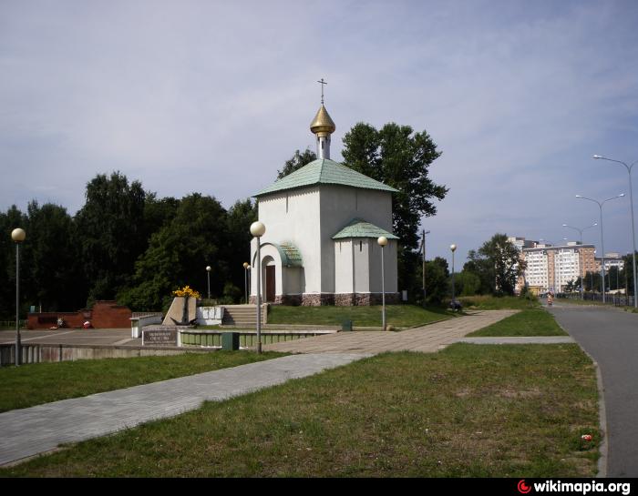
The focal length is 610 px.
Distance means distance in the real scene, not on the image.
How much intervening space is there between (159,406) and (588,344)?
40.5 feet

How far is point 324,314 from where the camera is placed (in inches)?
1283

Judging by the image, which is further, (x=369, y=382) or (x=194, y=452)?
(x=369, y=382)

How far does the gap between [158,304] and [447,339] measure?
33.5 meters

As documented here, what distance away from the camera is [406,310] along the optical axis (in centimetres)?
3491

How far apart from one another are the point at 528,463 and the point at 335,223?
34.1m

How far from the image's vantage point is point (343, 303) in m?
37.7

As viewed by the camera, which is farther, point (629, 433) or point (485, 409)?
point (485, 409)

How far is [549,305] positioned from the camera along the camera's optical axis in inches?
2176

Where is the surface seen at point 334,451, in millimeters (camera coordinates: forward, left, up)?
(6133, -151, -2055)

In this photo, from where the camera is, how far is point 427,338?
20703mm

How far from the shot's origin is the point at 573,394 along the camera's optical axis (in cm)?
892

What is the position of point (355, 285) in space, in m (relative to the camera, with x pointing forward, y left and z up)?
(37.38, -2.26, -2.29)

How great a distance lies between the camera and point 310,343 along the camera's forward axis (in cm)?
1920

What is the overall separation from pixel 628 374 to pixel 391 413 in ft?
18.1

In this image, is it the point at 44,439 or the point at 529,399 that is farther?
the point at 529,399

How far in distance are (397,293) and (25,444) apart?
34066 millimetres

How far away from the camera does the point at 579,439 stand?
637 cm

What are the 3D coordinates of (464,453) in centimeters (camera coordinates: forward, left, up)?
(597, -143, -202)

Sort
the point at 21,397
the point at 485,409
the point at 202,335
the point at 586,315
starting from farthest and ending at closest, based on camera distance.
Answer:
1. the point at 586,315
2. the point at 202,335
3. the point at 21,397
4. the point at 485,409

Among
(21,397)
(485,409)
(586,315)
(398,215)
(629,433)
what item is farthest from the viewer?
(398,215)

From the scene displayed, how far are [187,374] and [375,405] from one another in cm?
520

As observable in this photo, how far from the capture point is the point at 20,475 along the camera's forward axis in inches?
212
